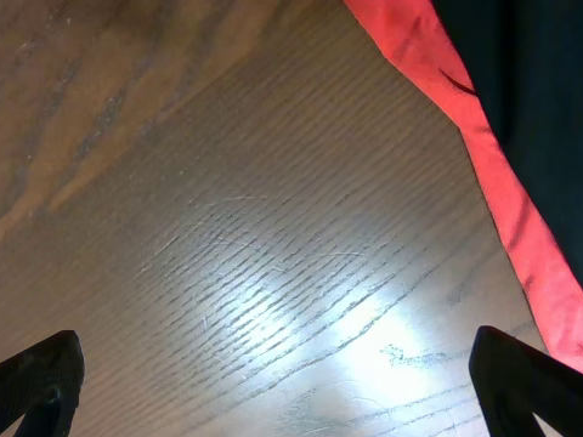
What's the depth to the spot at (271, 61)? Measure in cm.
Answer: 18.7 cm.
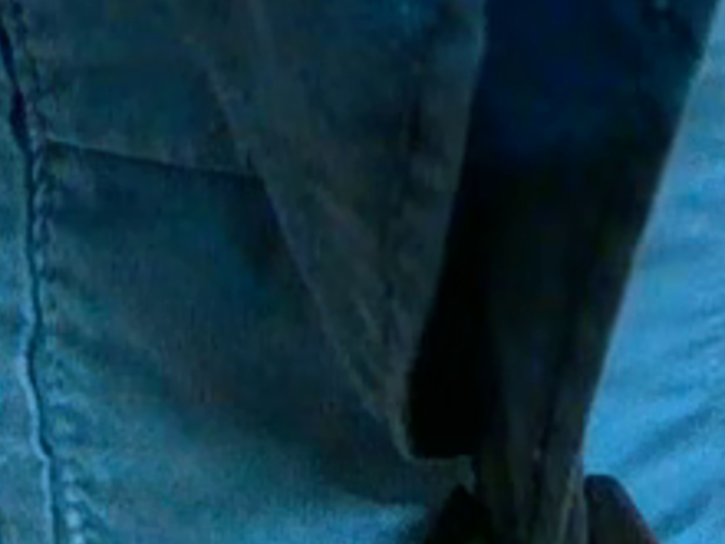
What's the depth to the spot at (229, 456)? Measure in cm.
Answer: 25.4 cm.
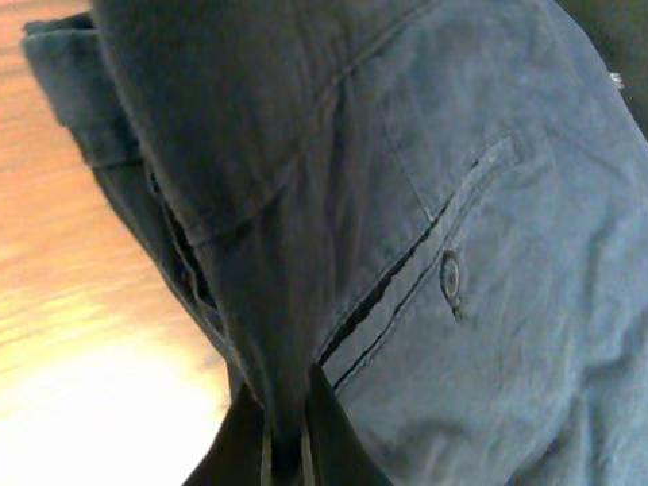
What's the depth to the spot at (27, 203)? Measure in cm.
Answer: 18.4 cm.
